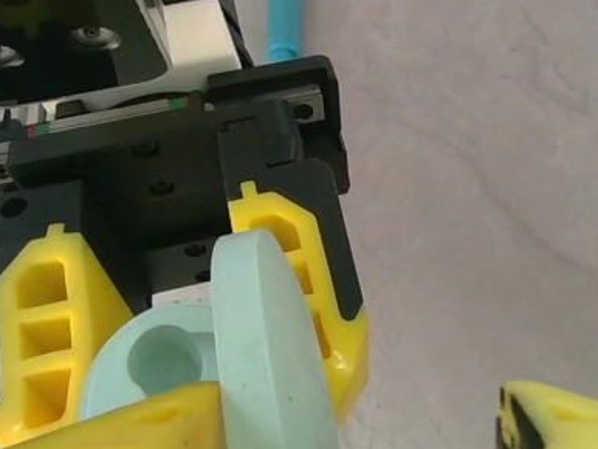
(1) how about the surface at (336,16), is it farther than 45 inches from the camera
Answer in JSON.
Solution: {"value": false}
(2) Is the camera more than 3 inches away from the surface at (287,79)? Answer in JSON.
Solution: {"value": true}
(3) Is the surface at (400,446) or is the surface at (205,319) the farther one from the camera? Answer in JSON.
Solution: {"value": "surface at (400,446)"}
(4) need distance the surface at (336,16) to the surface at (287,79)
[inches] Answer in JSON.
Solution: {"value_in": 19.3}
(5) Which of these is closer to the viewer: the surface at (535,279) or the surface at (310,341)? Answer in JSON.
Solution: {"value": "surface at (310,341)"}
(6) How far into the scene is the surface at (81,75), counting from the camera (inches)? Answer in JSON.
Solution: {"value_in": 4.8}
